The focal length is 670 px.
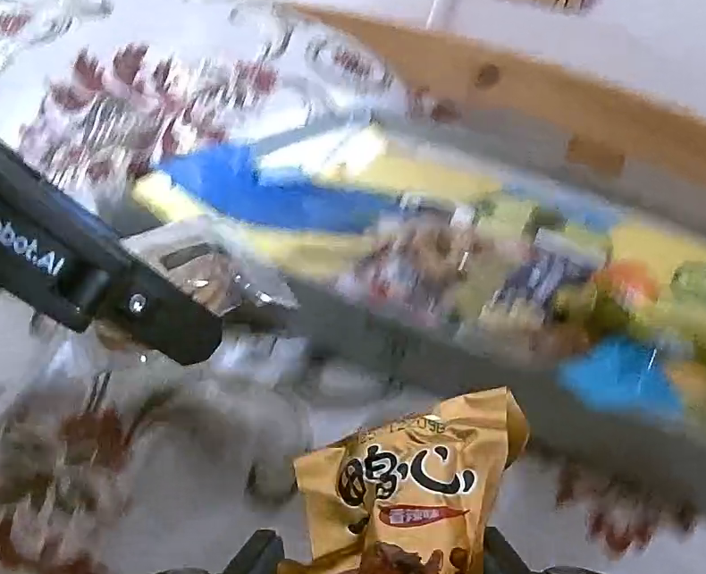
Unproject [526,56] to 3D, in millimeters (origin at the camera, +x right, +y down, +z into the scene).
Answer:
(143, -198, 532)

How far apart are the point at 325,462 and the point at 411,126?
38.2cm

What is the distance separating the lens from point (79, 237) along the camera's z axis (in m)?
0.128

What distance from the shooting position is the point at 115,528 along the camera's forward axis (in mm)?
203

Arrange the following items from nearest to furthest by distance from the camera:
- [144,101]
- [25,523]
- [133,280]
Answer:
[133,280] → [25,523] → [144,101]

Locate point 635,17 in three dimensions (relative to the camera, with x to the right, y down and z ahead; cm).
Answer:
(24.9, -25.2, 53.3)

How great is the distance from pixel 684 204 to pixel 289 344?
1.184ft

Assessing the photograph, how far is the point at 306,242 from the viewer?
362 millimetres

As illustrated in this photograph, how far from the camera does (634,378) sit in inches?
8.25

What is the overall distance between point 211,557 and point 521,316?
0.165 meters

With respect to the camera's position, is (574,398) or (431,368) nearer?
(574,398)

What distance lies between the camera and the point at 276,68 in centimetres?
46.5

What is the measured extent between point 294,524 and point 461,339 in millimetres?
88

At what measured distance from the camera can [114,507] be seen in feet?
0.696

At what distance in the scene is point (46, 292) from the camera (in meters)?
0.126

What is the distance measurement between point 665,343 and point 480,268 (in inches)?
4.30

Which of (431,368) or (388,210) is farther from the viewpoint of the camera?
(388,210)

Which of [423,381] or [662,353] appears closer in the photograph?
[662,353]

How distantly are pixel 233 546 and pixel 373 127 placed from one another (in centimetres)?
36.1

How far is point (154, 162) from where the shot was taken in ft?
1.250

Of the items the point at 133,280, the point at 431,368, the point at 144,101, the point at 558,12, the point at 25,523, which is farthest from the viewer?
the point at 558,12

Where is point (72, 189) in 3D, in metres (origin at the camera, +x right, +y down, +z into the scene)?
(-0.153, -0.057, 0.345)

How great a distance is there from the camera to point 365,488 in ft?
0.468
